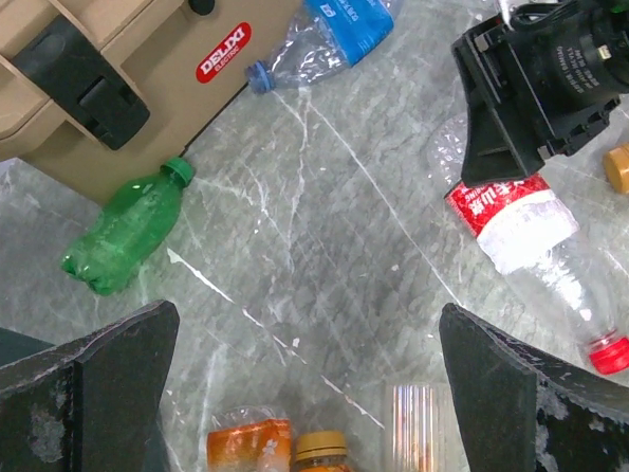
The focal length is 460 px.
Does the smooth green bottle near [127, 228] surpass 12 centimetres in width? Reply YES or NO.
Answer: NO
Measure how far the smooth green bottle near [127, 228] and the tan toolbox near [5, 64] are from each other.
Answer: 16.8 centimetres
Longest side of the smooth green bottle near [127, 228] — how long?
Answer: 15.8 centimetres
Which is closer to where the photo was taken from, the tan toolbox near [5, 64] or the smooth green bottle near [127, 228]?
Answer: the tan toolbox
